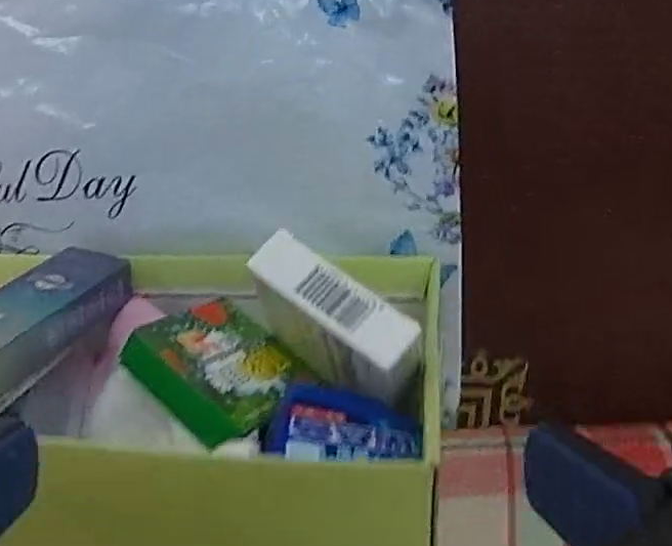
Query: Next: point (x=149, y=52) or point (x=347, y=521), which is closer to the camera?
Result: point (x=347, y=521)
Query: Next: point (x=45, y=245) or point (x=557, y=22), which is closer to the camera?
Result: point (x=557, y=22)
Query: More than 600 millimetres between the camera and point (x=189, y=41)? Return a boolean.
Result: false
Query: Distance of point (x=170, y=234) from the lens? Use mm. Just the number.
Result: 371
